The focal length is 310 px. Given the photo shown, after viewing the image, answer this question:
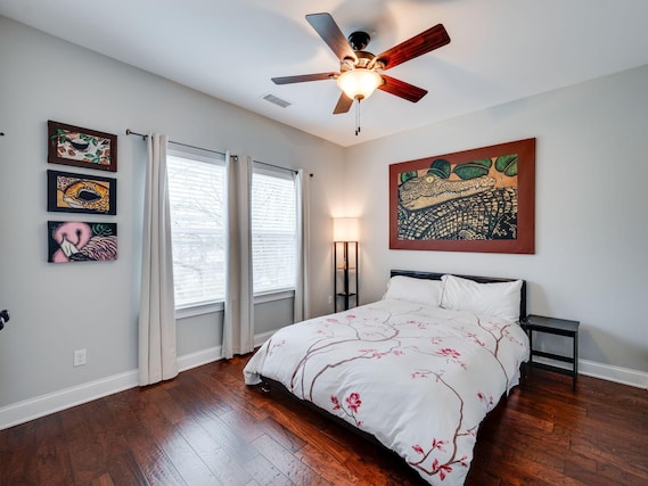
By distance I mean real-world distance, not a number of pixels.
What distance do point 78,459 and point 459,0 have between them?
11.5 ft

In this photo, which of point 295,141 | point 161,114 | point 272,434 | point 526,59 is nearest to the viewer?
point 272,434

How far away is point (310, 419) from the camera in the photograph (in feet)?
7.17

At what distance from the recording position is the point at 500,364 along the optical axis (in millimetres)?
2090

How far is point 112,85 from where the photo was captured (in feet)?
8.57

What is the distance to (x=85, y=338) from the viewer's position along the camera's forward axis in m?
2.50

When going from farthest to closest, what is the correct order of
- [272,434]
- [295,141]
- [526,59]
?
[295,141]
[526,59]
[272,434]

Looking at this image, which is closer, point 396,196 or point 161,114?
point 161,114

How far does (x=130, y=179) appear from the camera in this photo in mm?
2707

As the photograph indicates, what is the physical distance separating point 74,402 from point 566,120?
4.83m

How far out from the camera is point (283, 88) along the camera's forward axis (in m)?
2.97

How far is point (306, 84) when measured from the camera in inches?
114

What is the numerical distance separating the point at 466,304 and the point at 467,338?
979 mm

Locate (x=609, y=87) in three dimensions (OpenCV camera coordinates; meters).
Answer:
(2.52, -1.37, 2.62)

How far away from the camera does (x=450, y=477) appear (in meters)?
1.40

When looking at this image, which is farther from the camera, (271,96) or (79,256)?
(271,96)

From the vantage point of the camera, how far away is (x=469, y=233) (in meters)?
3.42

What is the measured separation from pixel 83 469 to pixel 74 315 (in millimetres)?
1126

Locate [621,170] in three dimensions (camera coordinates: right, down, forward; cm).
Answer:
(258, -63, 257)

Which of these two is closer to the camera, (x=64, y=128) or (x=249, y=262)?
(x=64, y=128)

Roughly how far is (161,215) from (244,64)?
4.81 feet

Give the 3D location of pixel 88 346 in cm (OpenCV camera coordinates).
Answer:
(-183, 81, 251)

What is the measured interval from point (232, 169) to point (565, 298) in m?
3.54
